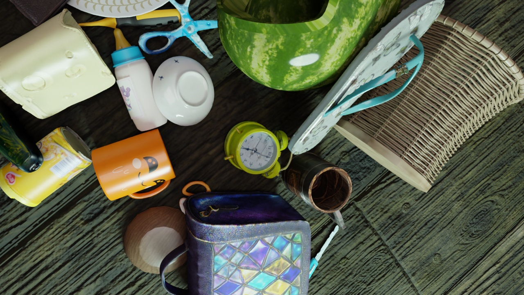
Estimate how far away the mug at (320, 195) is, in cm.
63.0
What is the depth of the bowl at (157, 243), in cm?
60.7
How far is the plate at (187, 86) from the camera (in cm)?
55.5
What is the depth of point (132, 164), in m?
0.523
